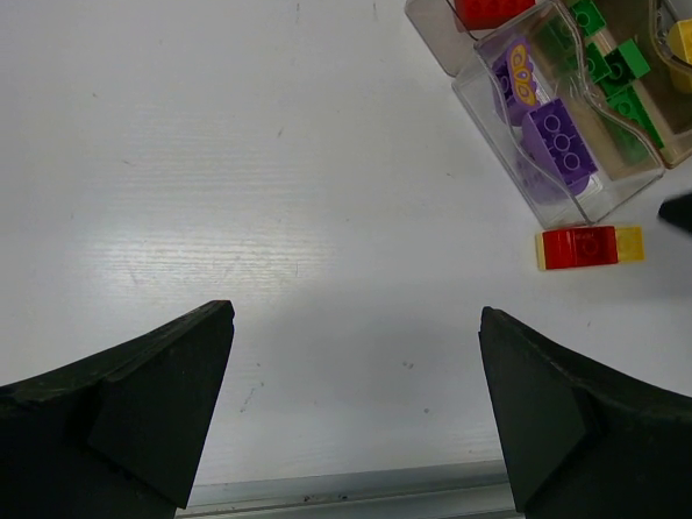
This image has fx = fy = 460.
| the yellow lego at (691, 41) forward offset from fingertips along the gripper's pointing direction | 33 cm |
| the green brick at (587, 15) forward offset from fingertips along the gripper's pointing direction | 33 cm |
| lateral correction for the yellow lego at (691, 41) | Right |
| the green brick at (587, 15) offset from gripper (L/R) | Right by 19 cm |
